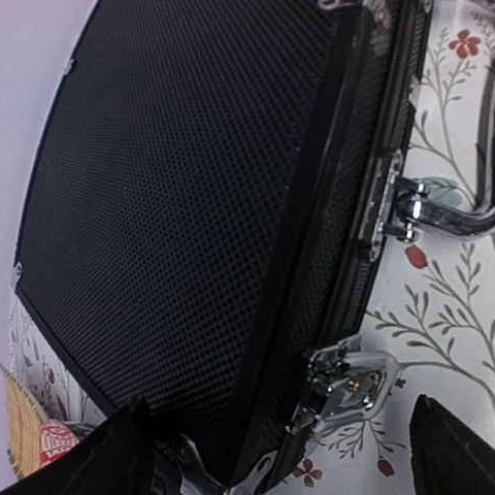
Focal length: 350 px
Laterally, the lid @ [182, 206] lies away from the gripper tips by 2.8 cm to the left.
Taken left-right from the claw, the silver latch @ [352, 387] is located 2.0 cm to the right.
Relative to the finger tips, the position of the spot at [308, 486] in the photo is lower.
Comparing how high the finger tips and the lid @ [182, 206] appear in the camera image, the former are lower.
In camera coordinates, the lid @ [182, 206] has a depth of 9.6 cm.
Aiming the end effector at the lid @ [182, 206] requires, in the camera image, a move up.
